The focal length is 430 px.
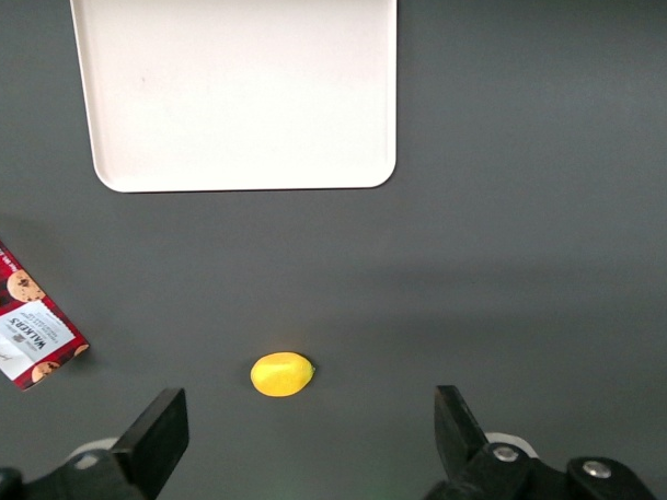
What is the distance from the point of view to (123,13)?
1.658 feet

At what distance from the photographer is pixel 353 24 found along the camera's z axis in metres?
0.50

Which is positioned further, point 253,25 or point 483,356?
point 483,356

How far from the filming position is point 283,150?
0.54 meters

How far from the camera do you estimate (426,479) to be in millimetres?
639

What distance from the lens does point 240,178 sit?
545 millimetres

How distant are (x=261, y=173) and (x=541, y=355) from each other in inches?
18.07

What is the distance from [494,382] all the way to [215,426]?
41.2 cm

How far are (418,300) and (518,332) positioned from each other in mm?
148

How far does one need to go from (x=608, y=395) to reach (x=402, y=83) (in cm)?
52.5

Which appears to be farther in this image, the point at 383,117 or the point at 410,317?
the point at 410,317

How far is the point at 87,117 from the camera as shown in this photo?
0.53 meters

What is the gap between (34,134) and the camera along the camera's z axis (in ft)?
1.76

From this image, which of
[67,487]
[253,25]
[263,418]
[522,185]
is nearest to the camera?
[67,487]

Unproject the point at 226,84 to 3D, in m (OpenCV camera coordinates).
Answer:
(-0.131, -0.202, 0.521)

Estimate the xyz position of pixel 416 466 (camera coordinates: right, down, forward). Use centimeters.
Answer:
(12.6, 32.7, 63.3)

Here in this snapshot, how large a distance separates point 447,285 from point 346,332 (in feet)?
0.50

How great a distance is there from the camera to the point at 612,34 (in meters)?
0.50

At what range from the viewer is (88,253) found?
572mm

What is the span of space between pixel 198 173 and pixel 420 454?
511 millimetres

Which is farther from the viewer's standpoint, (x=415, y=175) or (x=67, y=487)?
(x=415, y=175)

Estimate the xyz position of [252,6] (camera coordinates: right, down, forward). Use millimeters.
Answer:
(-95, -288, 502)

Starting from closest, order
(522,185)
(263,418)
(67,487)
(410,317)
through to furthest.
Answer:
(67,487) < (522,185) < (410,317) < (263,418)
